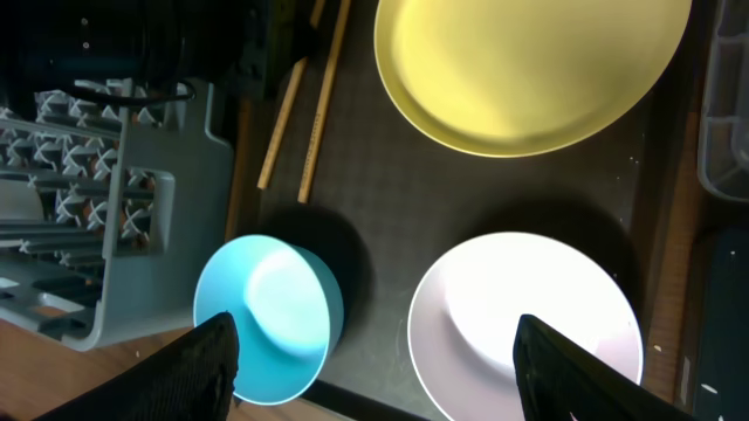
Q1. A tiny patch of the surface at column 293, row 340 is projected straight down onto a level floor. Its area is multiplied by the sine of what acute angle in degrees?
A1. 90

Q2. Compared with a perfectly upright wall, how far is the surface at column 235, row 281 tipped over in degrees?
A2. 17

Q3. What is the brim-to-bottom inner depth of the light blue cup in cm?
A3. 4

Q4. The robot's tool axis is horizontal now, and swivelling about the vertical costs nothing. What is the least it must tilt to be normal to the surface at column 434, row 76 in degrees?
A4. 88

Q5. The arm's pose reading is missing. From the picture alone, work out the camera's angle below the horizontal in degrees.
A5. 69

